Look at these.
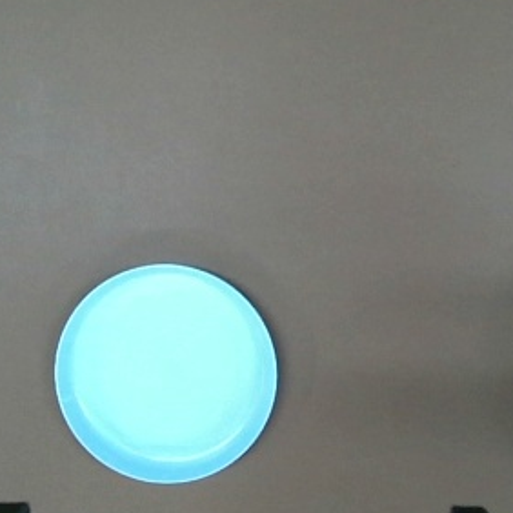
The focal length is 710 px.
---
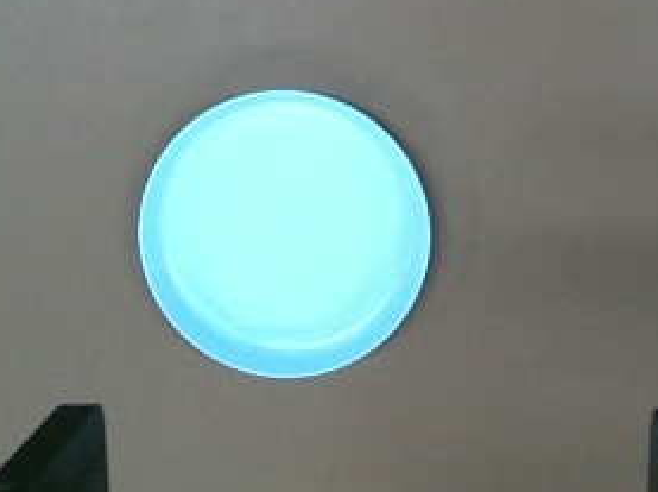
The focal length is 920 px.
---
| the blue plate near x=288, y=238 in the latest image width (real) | 7 in |
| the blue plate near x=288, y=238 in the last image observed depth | 24 in |
